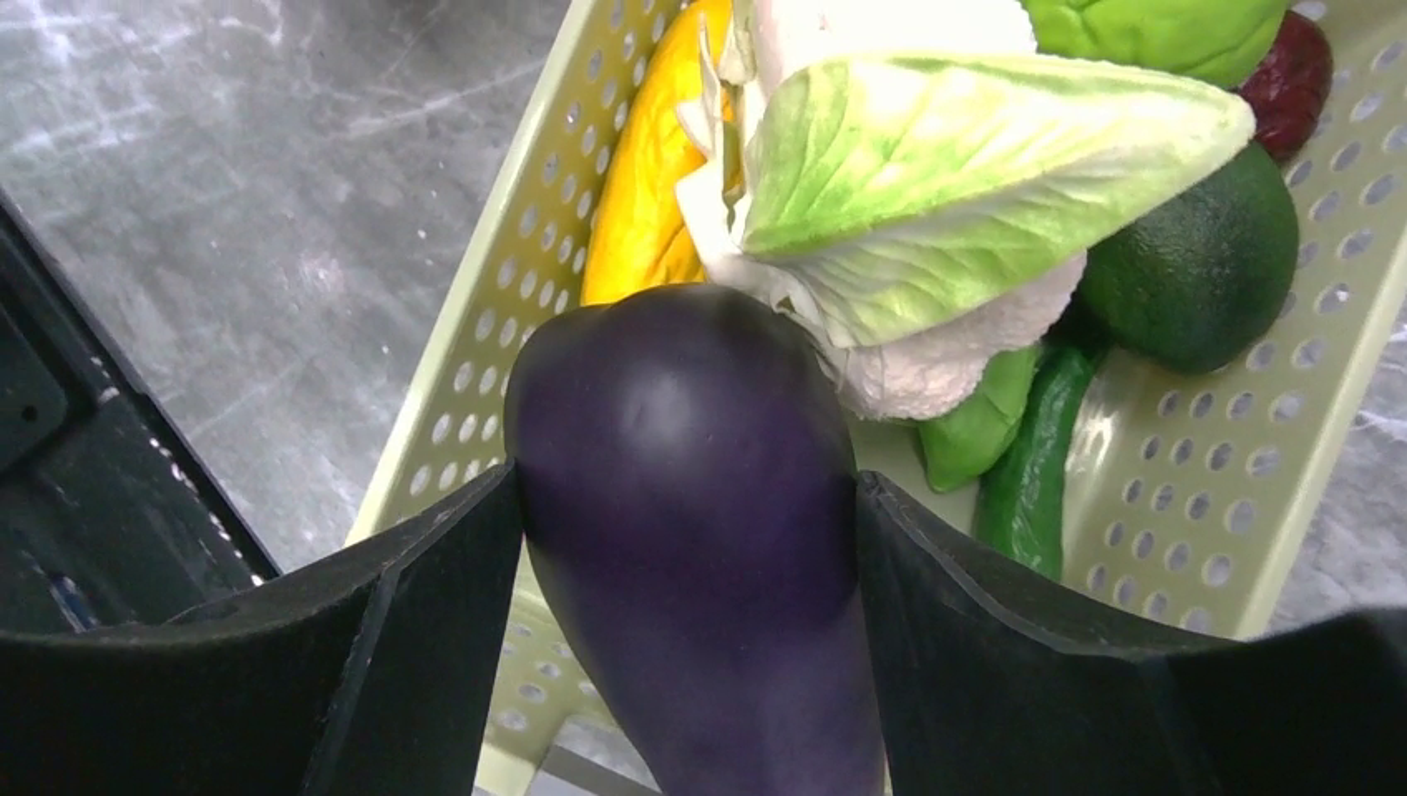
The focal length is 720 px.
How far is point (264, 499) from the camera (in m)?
0.264
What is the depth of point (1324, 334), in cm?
17.3
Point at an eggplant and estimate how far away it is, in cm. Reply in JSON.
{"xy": [676, 438], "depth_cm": 11.9}
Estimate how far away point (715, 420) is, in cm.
12.0
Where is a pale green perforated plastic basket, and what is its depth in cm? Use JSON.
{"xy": [1203, 451], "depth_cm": 19.4}
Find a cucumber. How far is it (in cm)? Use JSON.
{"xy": [1017, 518], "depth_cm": 21.9}
